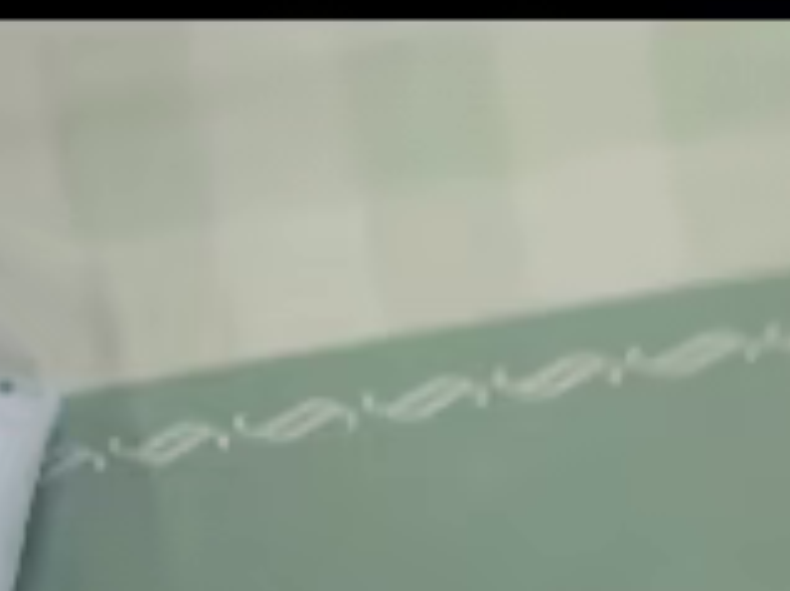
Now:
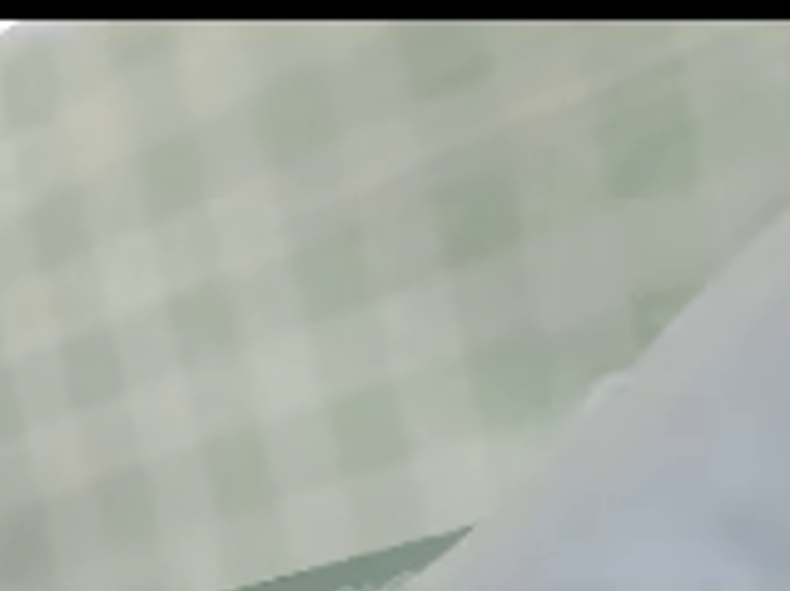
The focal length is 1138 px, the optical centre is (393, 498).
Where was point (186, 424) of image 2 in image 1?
out of view
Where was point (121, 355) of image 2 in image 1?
out of view
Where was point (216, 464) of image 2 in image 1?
out of view
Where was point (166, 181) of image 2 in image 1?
out of view
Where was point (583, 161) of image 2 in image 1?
out of view
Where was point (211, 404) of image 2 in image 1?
out of view
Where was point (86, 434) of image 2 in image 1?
out of view
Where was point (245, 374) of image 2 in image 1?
out of view
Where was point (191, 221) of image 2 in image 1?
out of view
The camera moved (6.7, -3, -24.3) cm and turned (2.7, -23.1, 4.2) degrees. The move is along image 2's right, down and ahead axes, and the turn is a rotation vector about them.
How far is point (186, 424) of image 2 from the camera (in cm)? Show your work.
Same point in image 1: out of view, so can't triangulate
Depth by eye: about 61.5 cm
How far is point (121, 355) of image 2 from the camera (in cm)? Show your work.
Same point in image 1: out of view, so can't triangulate
Depth by eye: about 62.8 cm
